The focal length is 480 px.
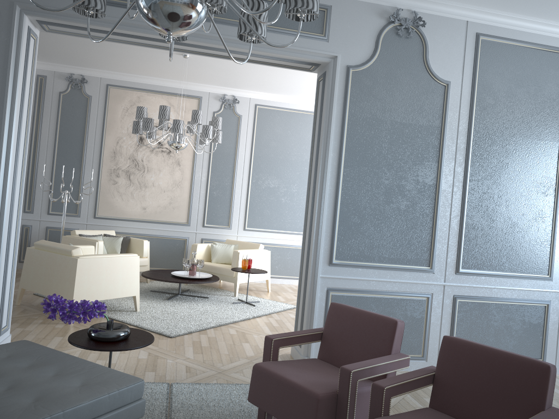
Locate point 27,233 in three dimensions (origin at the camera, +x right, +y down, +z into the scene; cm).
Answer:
(-334, 43, 642)

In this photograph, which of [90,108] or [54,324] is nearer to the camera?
[54,324]

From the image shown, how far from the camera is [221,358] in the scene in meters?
3.48

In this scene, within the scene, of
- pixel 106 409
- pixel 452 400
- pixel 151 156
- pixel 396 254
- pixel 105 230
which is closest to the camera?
pixel 106 409

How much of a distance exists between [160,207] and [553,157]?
4.84m

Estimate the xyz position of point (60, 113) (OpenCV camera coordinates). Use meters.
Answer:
(-2.93, -1.17, 6.50)

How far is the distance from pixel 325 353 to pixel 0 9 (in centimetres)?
286

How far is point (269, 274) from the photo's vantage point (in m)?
6.35

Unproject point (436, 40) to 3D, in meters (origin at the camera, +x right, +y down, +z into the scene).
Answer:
(1.17, -1.20, 3.61)

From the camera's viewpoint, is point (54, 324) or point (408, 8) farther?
point (54, 324)

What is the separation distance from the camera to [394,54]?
355cm

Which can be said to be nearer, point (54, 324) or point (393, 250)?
point (393, 250)

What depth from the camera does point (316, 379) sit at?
2197mm

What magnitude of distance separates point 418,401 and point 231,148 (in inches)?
185

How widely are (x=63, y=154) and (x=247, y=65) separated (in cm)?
283

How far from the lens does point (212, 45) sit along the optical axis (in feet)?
10.9

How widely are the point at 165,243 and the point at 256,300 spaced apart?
1.81m

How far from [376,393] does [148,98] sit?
18.8 ft

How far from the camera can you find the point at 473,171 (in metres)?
3.68

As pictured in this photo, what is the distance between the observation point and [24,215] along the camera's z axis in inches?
252

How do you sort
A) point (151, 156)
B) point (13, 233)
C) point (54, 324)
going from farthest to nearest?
point (151, 156) → point (54, 324) → point (13, 233)

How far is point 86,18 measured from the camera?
3.13 m

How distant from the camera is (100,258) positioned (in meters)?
4.24
